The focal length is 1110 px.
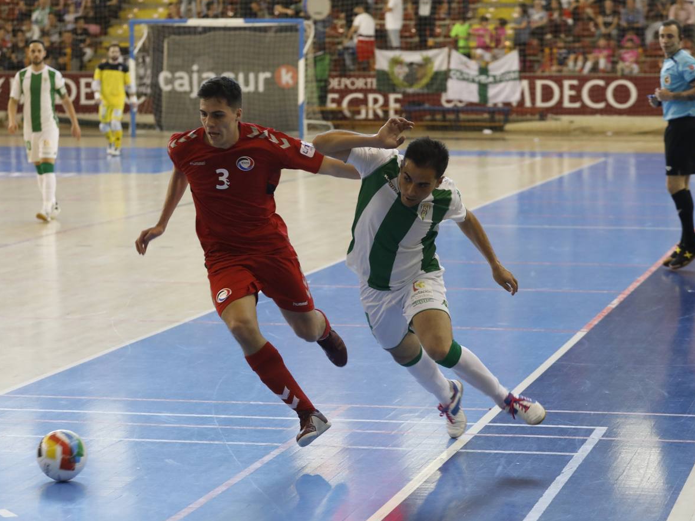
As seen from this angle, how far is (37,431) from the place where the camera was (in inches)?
233

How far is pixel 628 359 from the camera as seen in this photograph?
7.26 metres

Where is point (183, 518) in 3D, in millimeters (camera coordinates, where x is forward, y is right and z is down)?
(4699, -689, 1084)

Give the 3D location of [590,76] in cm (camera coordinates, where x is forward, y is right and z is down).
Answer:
(2705, 592, -448)

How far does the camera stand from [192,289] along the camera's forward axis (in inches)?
383

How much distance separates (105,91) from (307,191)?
8.25 metres

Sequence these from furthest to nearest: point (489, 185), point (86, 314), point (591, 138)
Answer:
point (591, 138)
point (489, 185)
point (86, 314)

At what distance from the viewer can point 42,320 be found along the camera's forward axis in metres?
8.60

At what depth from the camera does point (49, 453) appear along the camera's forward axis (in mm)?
5131

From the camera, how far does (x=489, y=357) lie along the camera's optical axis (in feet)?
24.2

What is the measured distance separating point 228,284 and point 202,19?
2207cm

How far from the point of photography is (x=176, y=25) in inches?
1078

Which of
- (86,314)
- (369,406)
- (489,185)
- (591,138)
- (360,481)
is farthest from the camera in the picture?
(591,138)

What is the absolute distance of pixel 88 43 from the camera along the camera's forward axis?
31.8m

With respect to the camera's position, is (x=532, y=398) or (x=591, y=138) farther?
(x=591, y=138)

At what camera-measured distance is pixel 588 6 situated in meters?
28.6

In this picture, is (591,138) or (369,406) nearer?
(369,406)

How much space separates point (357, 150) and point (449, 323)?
0.99 meters

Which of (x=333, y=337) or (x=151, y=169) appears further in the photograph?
(x=151, y=169)

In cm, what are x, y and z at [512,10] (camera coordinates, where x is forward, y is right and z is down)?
(3030, 449, -681)

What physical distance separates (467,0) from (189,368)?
24.8m

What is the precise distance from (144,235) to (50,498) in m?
1.59

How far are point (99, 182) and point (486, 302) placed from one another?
10.4 metres
